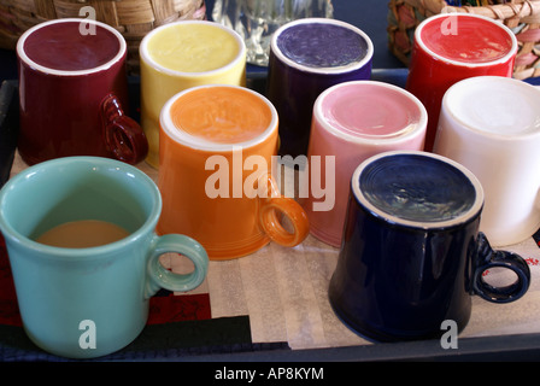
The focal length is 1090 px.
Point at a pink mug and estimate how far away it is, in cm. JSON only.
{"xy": [352, 144], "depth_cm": 70.5}
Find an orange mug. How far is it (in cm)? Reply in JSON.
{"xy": [224, 173], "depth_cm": 69.2}
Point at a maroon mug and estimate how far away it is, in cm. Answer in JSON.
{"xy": [75, 93], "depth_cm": 73.7}
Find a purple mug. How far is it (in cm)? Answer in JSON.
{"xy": [311, 71], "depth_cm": 75.9}
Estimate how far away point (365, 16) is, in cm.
103.4
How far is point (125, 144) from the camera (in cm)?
76.5
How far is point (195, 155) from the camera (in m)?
0.688
